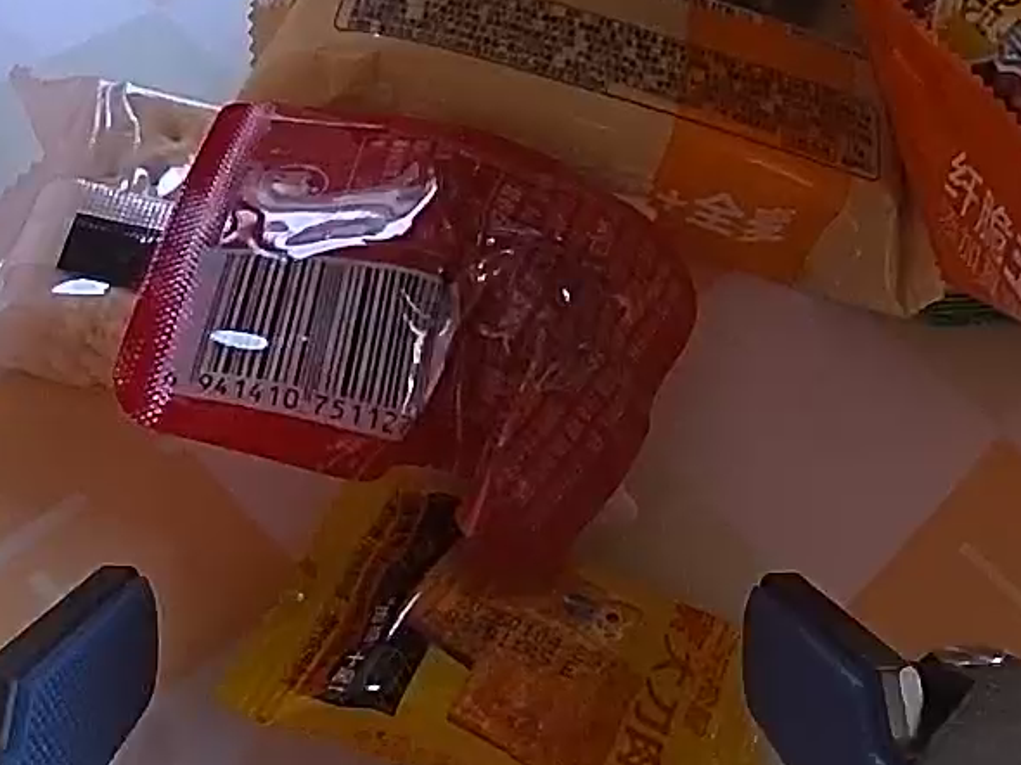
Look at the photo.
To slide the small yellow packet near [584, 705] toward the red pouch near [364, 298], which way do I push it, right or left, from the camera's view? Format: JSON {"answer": "left"}
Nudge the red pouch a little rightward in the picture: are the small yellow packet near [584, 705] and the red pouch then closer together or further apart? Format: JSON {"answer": "closer together"}
